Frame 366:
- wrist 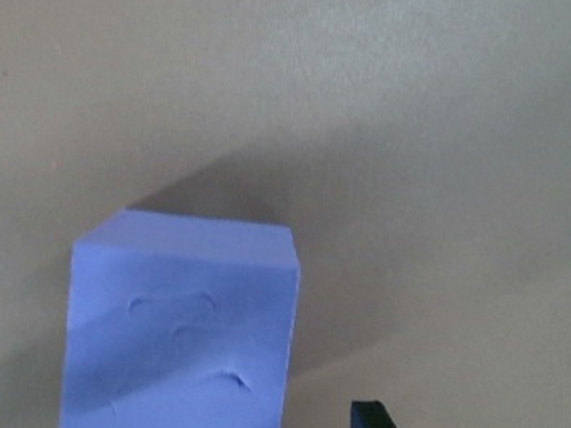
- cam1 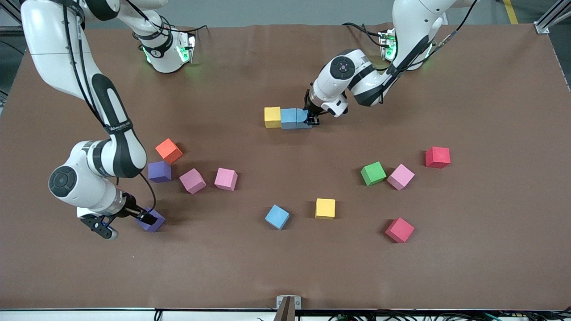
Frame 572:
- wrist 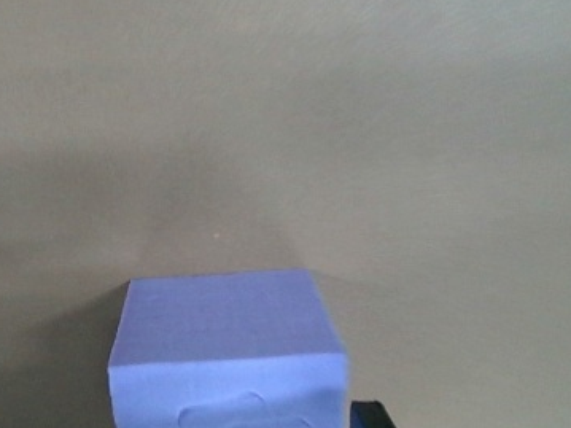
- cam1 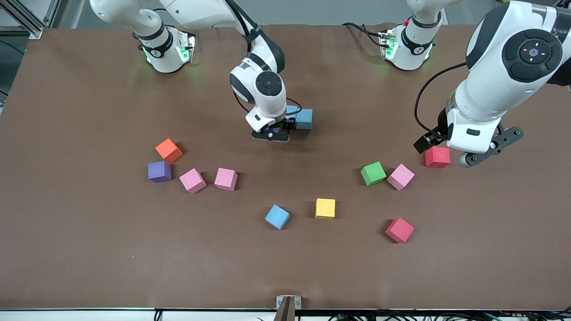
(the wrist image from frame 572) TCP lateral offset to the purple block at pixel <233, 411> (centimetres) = right: 1.6
